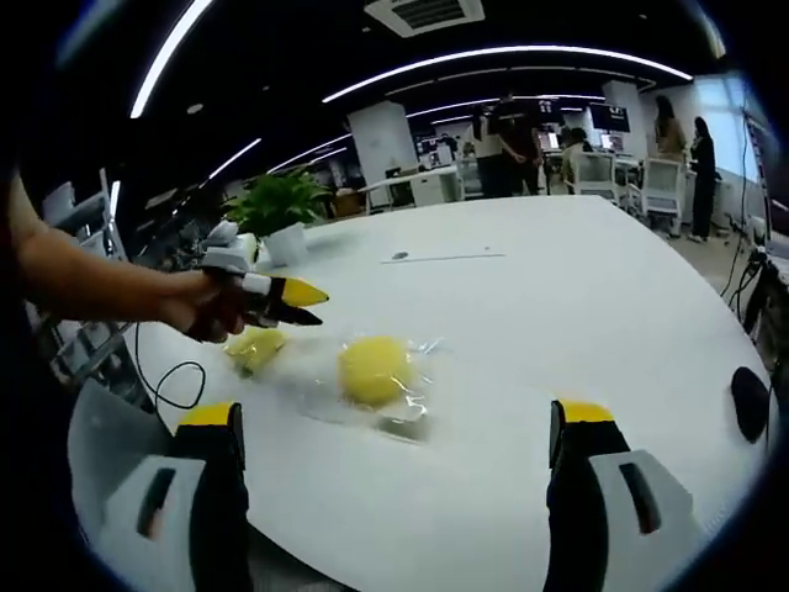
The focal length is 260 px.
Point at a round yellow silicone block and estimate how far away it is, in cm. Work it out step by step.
Location: (376, 370)
Endpoints: (340, 382), (409, 360)
Size in pixels = sqrt((409 - 340)**2 + (382 - 360)**2) = 72 px
True size ~ 7.7 cm
Distance from the camera = focal length * true size / size in pixels = 260 * 7.7 / 72 = 27.8 cm
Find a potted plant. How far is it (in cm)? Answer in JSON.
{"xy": [280, 202], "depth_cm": 74.0}
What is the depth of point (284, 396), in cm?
29.9
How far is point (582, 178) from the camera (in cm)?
176.6
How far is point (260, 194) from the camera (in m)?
0.702
